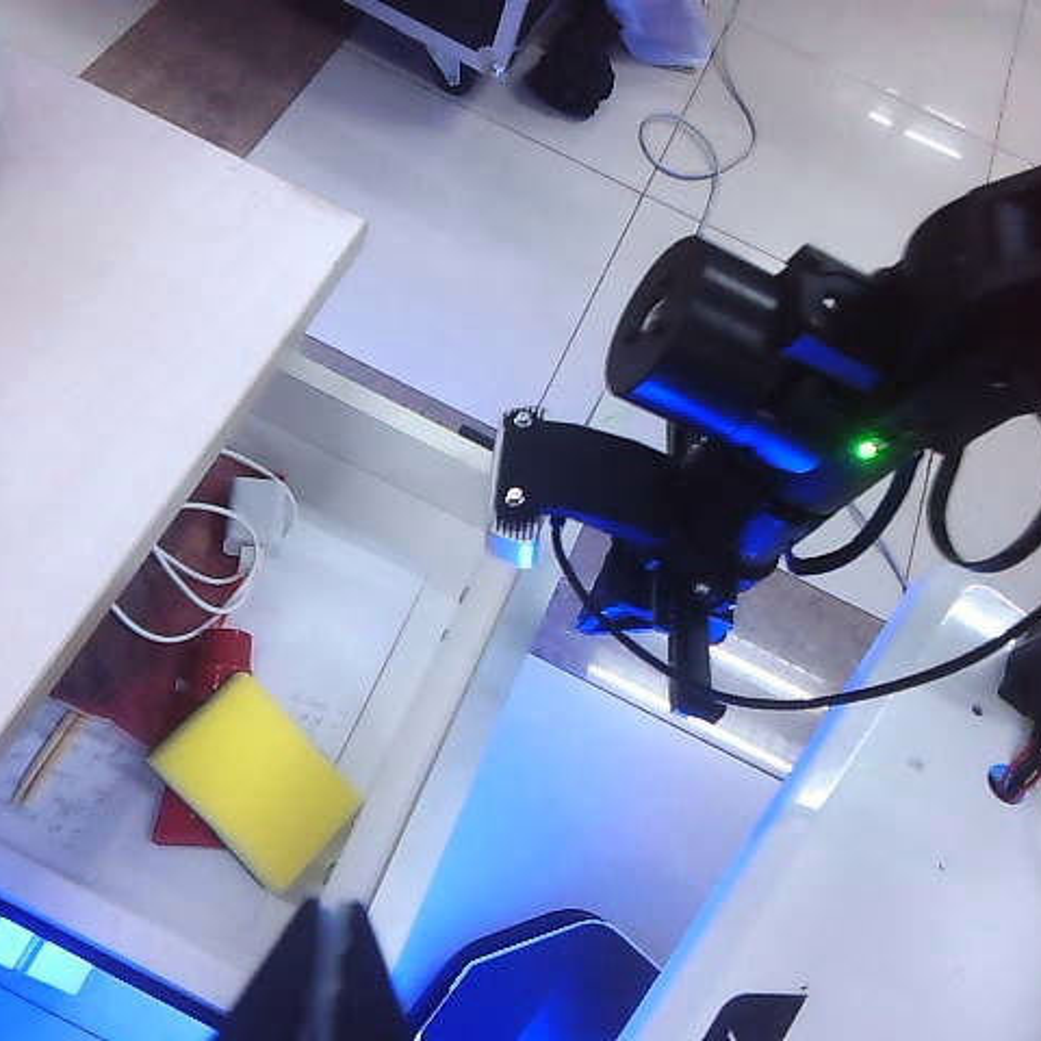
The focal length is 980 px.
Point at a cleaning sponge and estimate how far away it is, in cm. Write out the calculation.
Position in the image: (243, 764)
Edges: (195, 714), (323, 849)
Apparent size = √((323 - 195)² + (849 - 714)²) = 186 px
Actual size ≈ 10.4 cm
Distance from the camera = focal length × actual size / apparent size = 980 × 10.4 / 186 = 54.8 cm
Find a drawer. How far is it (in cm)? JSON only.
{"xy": [389, 595], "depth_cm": 65.6}
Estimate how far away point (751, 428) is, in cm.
34.2
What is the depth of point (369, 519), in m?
0.68
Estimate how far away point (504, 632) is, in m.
0.51
